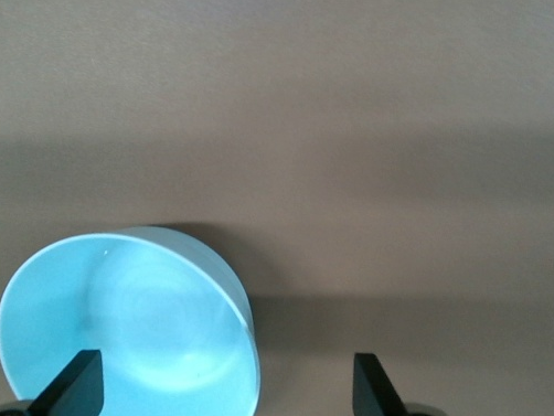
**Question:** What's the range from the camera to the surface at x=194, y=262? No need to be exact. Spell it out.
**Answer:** seventeen centimetres

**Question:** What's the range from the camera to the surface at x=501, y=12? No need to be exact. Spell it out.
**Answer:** seventeen centimetres

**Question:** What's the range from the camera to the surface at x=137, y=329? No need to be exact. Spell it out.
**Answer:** twenty-two centimetres

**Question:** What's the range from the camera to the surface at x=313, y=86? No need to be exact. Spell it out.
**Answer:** eighteen centimetres

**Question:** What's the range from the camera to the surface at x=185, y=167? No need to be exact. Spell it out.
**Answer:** twenty centimetres

